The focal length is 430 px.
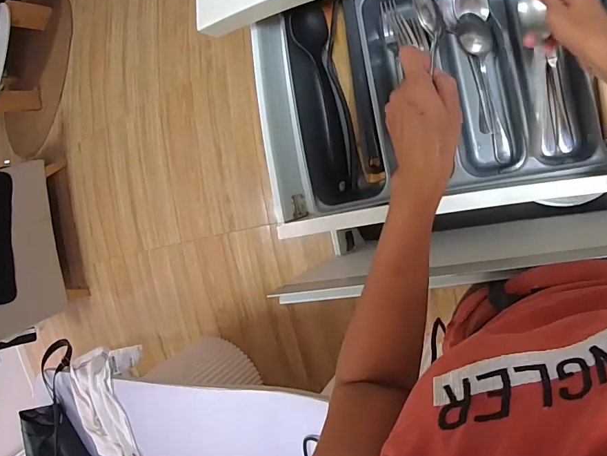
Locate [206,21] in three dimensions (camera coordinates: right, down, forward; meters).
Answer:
(-0.135, -0.244, 0.466)

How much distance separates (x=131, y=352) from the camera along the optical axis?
0.95m

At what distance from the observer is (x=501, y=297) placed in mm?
374

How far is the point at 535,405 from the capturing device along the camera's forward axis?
6.74 inches

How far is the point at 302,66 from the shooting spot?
20.93 inches

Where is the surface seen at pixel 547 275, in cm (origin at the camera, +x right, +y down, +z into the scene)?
(23.5, 4.5, 36.3)

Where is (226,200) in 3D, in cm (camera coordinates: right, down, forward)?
(-29.5, -10.2, 158.6)

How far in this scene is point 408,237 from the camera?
352 millimetres

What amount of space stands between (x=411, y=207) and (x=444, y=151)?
0.180 ft

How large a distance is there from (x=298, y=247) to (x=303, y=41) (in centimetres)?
93.5

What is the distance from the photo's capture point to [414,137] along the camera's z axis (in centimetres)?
34.3

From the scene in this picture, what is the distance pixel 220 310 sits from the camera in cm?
164.7

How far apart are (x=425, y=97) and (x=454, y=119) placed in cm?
3.5

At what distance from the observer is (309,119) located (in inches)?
21.09

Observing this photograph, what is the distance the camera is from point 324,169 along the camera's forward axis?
548 millimetres
